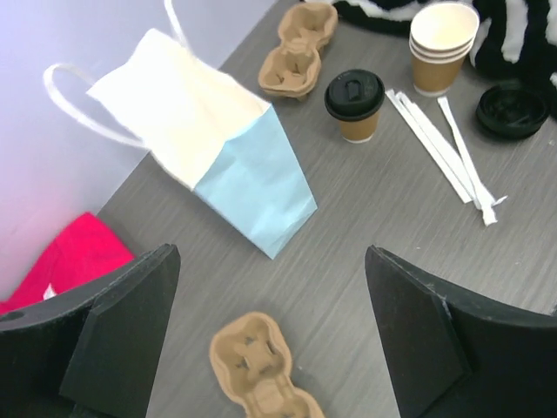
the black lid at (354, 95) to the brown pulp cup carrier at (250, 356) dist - 40.6 centimetres
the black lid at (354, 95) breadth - 8.4 centimetres
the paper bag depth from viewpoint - 31.7 centimetres
